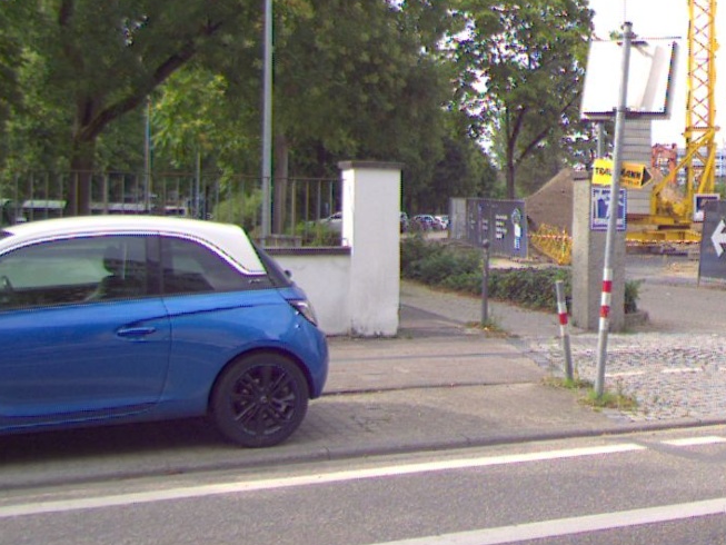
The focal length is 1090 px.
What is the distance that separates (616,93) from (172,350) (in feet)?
13.7

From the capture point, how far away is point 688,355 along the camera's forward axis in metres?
11.1

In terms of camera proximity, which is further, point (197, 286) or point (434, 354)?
point (434, 354)

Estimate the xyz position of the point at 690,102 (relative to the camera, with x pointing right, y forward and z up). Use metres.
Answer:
(12.53, 40.46, 6.26)

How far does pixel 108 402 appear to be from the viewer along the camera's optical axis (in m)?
7.45

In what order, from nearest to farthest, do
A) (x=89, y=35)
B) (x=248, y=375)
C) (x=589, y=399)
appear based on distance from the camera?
(x=248, y=375), (x=589, y=399), (x=89, y=35)

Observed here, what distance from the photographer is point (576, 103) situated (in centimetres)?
950

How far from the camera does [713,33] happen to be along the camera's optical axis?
132 ft

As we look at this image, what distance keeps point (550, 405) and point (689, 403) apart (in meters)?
1.16

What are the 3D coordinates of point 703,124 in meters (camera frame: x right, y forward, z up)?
(12.96, 40.30, 5.45)

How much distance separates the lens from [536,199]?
54.2 metres

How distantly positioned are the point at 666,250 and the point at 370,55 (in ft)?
73.7

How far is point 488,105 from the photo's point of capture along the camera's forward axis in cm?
4184

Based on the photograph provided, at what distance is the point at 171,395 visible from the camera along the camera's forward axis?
297 inches

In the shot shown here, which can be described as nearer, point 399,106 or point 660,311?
point 660,311

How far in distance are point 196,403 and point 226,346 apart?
390 millimetres

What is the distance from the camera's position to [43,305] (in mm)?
7251

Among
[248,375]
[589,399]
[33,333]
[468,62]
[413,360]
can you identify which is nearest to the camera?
[33,333]

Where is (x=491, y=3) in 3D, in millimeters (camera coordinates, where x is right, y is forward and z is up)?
(4755, 40321, 9581)

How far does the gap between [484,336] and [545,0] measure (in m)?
33.0

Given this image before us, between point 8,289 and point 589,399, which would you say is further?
point 589,399

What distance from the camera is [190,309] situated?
752 centimetres

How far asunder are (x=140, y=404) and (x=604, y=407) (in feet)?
11.8
